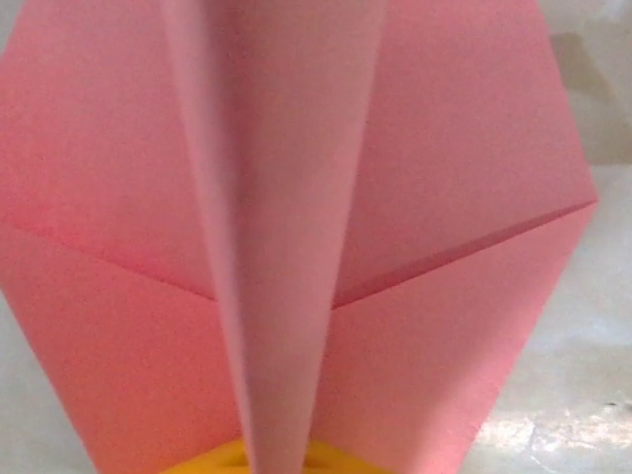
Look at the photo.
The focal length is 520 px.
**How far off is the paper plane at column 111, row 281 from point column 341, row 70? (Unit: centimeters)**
The distance is about 5.1 centimeters.

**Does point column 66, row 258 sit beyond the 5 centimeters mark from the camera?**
Yep.

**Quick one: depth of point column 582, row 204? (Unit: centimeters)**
8.5 centimeters, roughly.

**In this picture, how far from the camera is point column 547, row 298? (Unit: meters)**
That's 0.088 meters.

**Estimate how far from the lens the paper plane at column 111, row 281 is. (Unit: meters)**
Looks like 0.087 meters.

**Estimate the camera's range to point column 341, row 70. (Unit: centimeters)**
8.1 centimeters, roughly.

